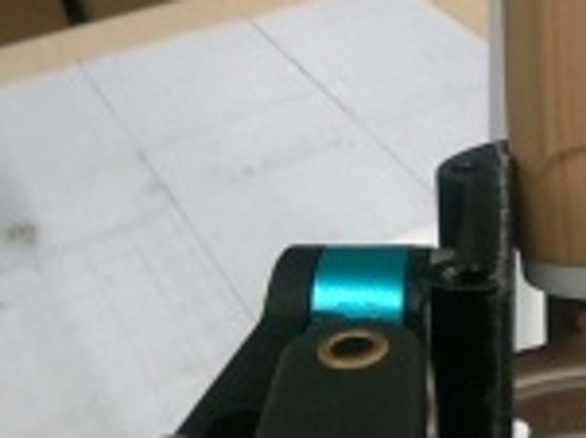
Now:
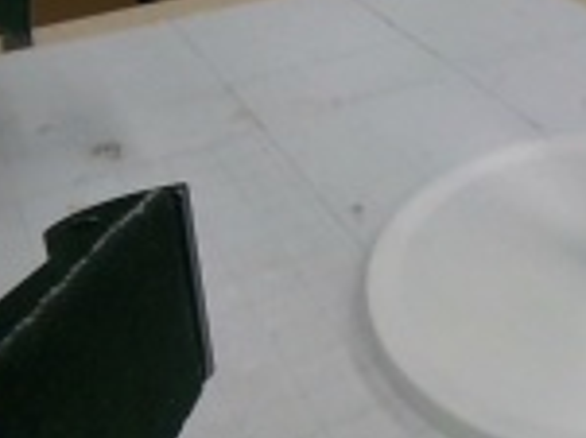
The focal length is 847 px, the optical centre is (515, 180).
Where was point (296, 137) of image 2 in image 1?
[209, 216]
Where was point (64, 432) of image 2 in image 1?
on the gripper
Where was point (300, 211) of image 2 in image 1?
[214, 307]
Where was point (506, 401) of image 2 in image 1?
out of view
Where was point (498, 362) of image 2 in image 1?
out of view
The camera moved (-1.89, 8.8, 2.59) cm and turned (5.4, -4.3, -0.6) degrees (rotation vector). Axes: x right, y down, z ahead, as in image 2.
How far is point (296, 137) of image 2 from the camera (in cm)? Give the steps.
Match in image 1: (209, 216)
Lens distortion: small
With the camera's turn undone = (209, 216) rotated by (-5.4, 4.3, 0.6) degrees = (276, 292)
Shift in y = 292 - 137 = 155 px
Pixels from centre = 292 - 180 = 112 px
Depth = (focal length * move down - pixels from centre * move ahead) / shift = (847 * 8.8 - 112 * 2.59) / 155 = (7453.6 - 290.08) / 155 = 7163.52 / 155 = 46.2 cm
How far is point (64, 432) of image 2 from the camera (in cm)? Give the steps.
Match in image 1: it moves with the camera, so can't triangulate
Depth by eye: about 6.7 cm
